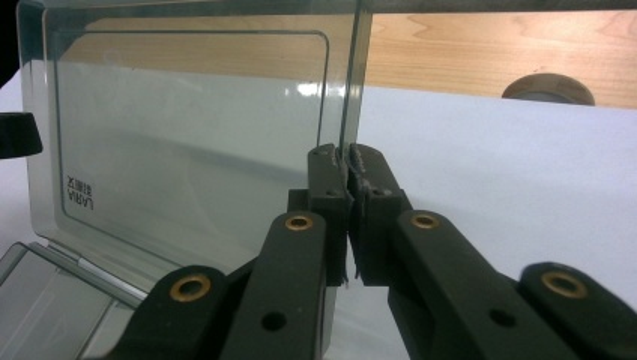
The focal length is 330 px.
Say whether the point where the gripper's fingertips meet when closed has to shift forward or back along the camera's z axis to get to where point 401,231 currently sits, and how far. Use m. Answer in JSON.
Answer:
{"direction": "back", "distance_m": 0.040}

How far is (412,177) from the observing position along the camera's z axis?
184 mm

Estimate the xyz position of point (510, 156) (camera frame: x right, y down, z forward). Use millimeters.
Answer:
(102, -12, 173)

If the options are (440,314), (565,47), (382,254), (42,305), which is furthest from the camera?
(565,47)

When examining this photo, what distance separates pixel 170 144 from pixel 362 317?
0.457ft

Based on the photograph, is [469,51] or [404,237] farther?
[469,51]

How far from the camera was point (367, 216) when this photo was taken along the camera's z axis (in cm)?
8.2

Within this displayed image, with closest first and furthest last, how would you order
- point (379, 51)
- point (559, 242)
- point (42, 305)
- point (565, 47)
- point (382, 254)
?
point (382, 254), point (559, 242), point (42, 305), point (565, 47), point (379, 51)

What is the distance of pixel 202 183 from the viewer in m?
0.178

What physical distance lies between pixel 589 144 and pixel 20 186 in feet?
1.373

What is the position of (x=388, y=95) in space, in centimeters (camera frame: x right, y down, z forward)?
(4.7, -5.6, 21.7)

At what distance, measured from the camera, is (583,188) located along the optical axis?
0.510 feet

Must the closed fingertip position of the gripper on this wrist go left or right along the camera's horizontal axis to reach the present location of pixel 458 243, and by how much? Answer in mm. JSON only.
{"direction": "right", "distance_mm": 20}

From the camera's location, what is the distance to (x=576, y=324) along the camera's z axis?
50 mm

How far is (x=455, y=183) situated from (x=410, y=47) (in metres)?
0.137

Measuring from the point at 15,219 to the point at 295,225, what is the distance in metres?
0.308

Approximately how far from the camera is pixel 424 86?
0.783 ft

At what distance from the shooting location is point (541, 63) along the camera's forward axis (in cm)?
21.8

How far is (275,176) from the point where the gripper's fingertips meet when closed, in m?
0.065

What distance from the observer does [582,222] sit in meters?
0.149

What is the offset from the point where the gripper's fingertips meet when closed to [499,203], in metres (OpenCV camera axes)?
(0.083, 0.005, 0.051)

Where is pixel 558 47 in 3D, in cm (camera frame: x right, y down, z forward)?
(16.3, -9.0, 22.0)

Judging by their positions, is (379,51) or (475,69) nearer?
(475,69)

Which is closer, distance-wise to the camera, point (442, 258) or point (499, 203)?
point (442, 258)

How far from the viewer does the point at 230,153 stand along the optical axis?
0.174m

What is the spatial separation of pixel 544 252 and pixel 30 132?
277mm

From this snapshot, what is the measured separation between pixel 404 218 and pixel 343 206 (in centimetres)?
1.5
